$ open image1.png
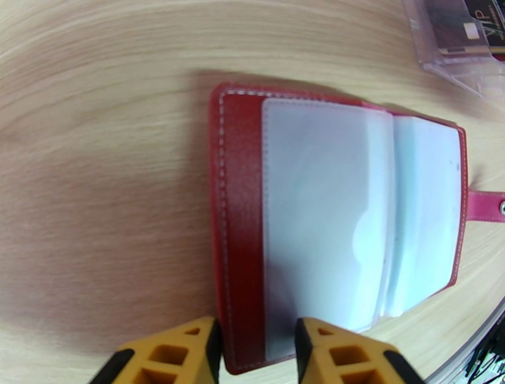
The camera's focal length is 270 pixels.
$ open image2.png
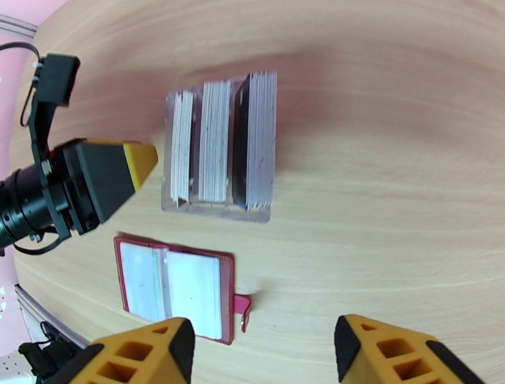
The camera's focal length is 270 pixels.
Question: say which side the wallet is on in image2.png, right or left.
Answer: Left.

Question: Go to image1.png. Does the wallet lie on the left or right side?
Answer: Right.

